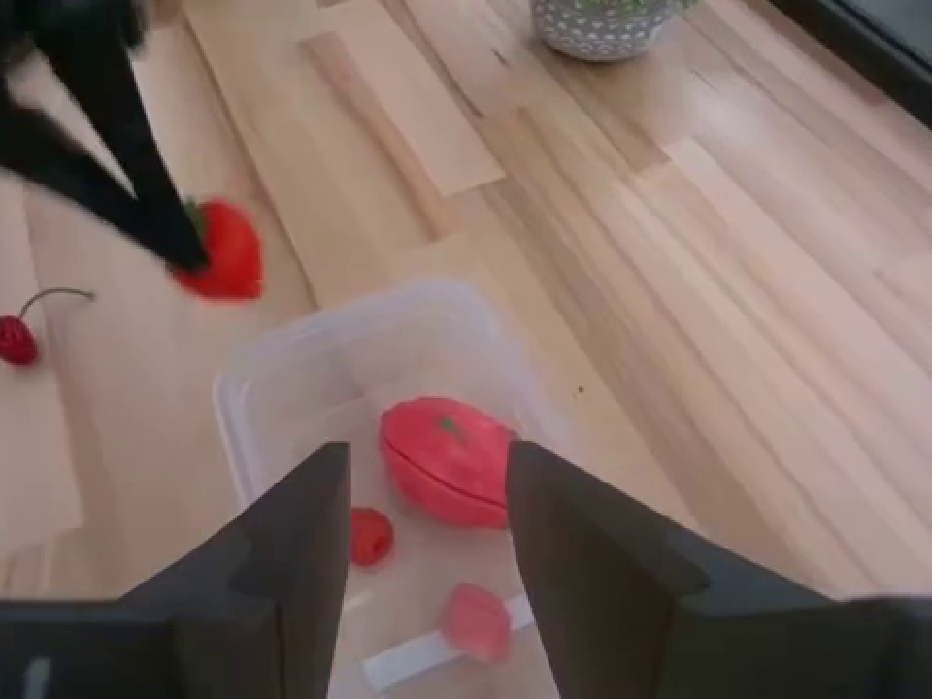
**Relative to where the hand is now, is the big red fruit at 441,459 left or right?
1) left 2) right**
2

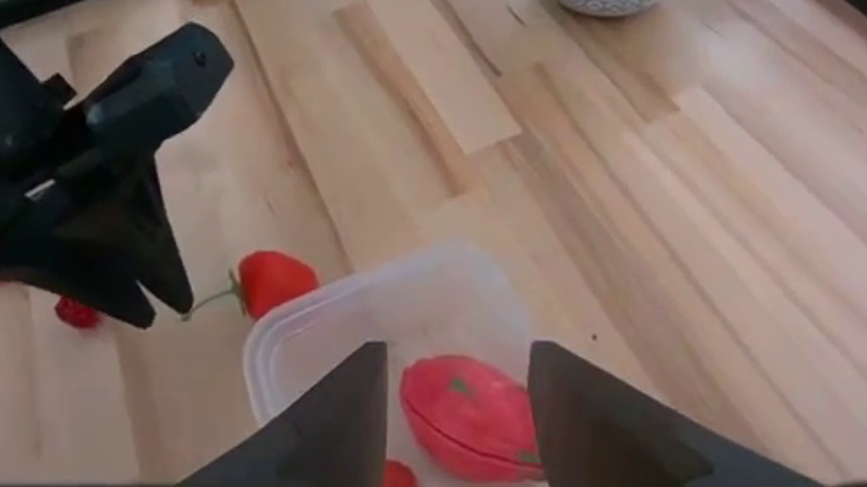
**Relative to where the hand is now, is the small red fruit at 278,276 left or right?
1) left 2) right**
1

